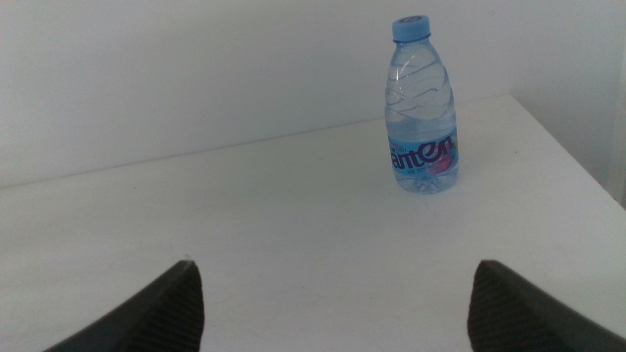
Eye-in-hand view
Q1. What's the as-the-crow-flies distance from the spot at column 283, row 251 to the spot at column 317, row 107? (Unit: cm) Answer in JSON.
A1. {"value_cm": 27.6}

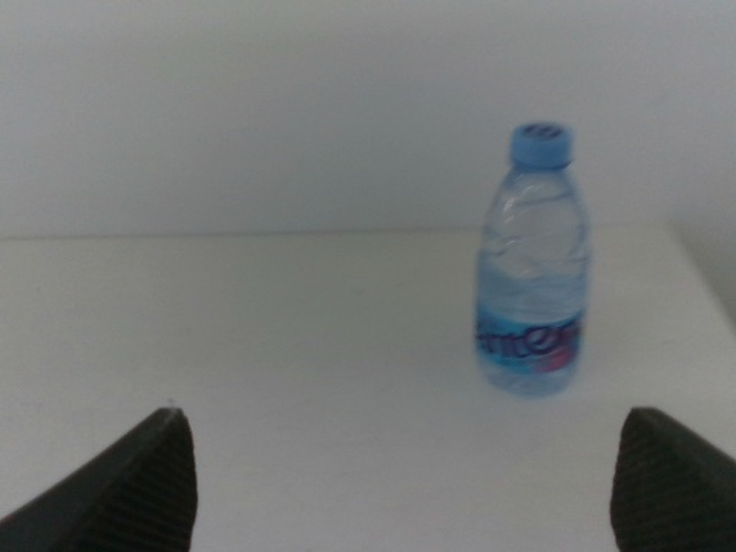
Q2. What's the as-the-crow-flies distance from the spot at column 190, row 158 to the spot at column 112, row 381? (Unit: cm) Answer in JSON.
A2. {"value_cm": 21.2}

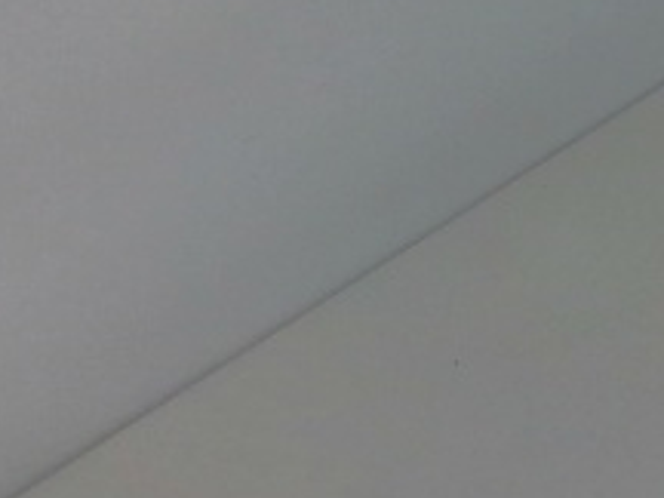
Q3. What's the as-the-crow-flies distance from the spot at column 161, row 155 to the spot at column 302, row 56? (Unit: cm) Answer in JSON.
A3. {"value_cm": 7.5}

